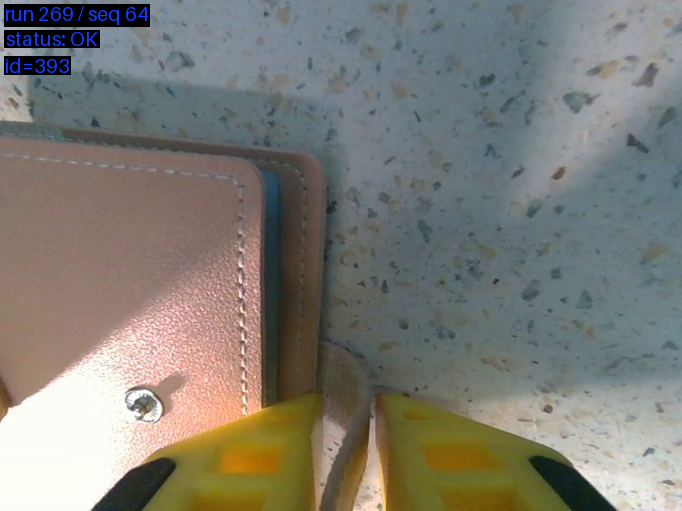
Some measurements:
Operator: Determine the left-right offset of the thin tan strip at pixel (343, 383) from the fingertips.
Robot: left 0.1 centimetres
